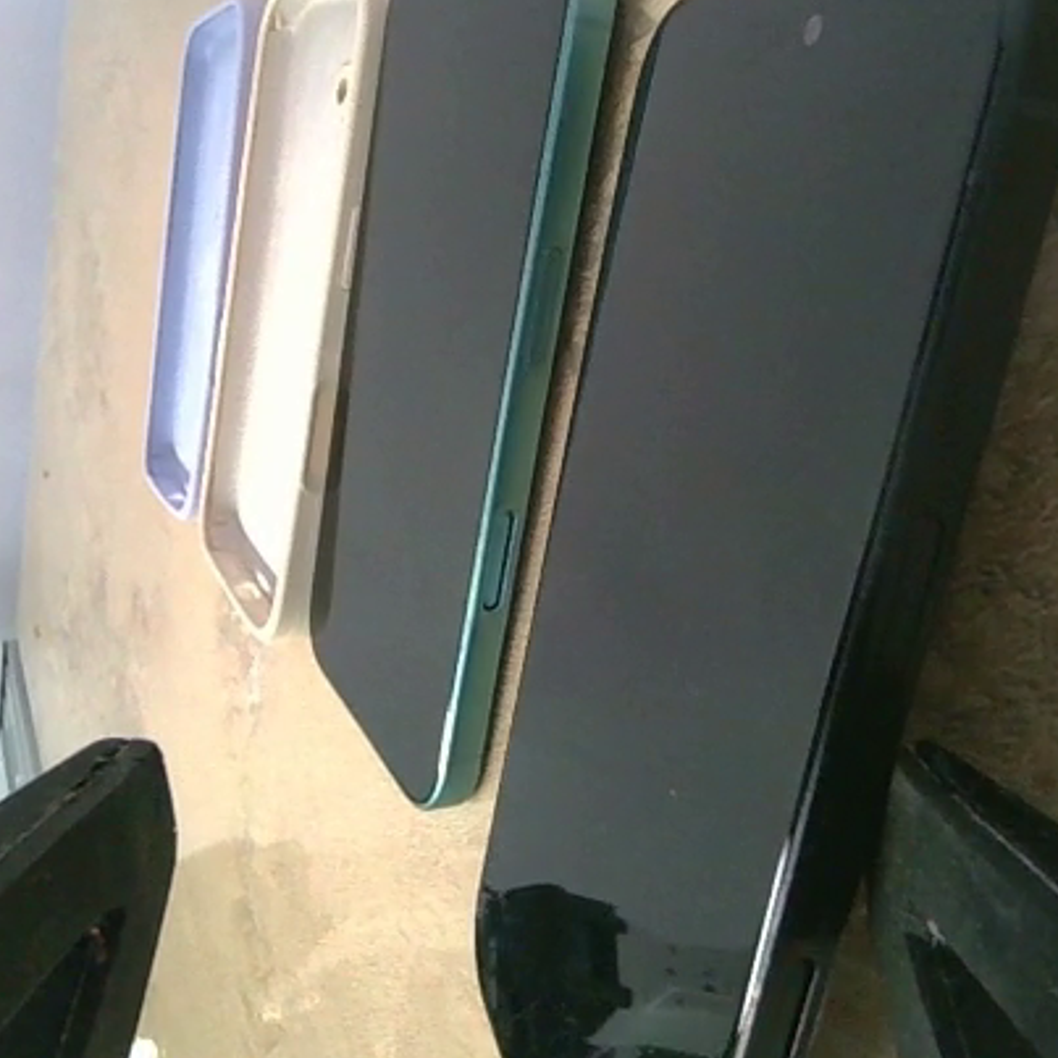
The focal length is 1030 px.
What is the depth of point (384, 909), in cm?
20.8
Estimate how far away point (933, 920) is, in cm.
8.0
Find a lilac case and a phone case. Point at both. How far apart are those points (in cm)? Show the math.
Lilac case: pixel (221, 40), depth ≈ 31.4 cm
Phone case: pixel (318, 38), depth ≈ 24.8 cm
Offset across the image ≈ 4.9 cm
Depth offset = 31.4 - 24.8 = 6.6 cm
Straight-line distance = √(offset across the image² + depth offset²) = √(4.9² + 6.6²) = 8.2 cm
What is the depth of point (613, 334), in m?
0.133
